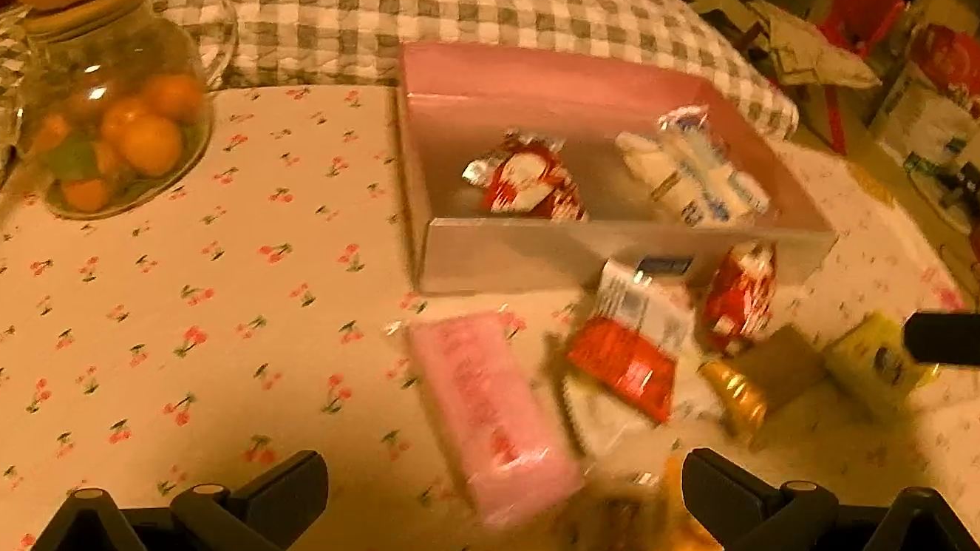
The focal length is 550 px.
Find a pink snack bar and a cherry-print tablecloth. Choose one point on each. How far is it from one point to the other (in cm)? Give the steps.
Pink snack bar: pixel (491, 416), depth ≈ 20.1 cm
Cherry-print tablecloth: pixel (140, 305), depth ≈ 23.2 cm
Difference in the image plane ≈ 18.3 cm
Depth difference = 23.2 - 20.1 = 3.1 cm
Total distance = √(difference in the image plane² + depth difference²) = √(18.3² + 3.1²) = 18.6 cm
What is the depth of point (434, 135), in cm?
34.7
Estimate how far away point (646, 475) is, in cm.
22.1
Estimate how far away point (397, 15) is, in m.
0.362
